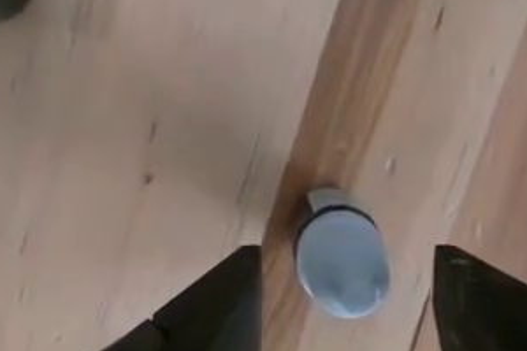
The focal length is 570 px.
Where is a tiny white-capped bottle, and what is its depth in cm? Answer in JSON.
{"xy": [338, 250], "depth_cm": 10.2}
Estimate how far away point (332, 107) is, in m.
0.136
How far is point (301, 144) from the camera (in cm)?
13.6
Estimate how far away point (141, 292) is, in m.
0.139
